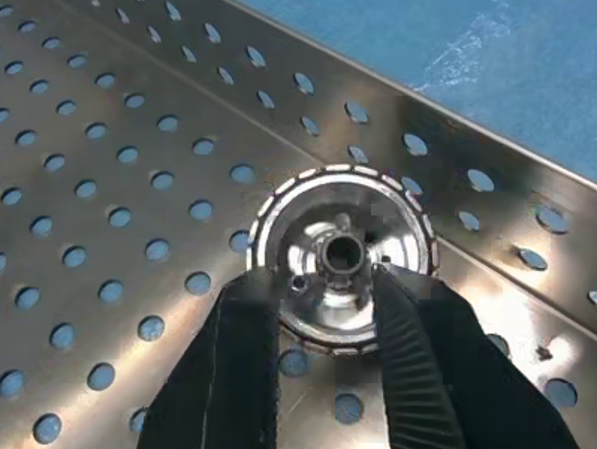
Operator: In three-dimensional space, how far apart are the point at (189, 145) and the point at (165, 127) (centimetres)? Leave out the unit.
Robot: 1.3
Operator: In three-dimensional space, how far apart are the point at (187, 199) and the flanged roller seen at (341, 259) (centimetres)? Leave out the unit.
Robot: 5.8
Operator: In three-dimensional space, how far apart are the point at (596, 240) and the point at (439, 331) (centimetres)? Leave out the unit.
Robot: 5.8
Operator: In three-dimensional space, how far apart are the point at (509, 273) and the point at (139, 286) (centimetres)? Leave out the unit.
Robot: 9.2
Operator: Is the flanged roller seen at (341, 259) further back in the scene than the point at (439, 331)?
Robot: Yes
